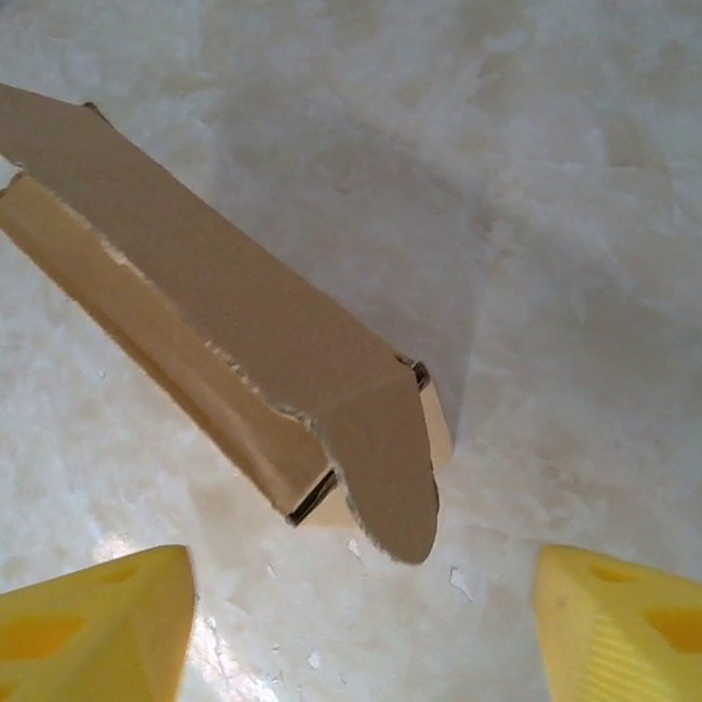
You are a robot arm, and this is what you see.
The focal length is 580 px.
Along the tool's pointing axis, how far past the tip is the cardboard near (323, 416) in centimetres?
2.4
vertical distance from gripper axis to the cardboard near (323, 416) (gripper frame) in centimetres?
1.5 up
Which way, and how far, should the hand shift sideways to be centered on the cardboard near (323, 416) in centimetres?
0.8 to the left
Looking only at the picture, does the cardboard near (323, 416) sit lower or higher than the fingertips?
higher
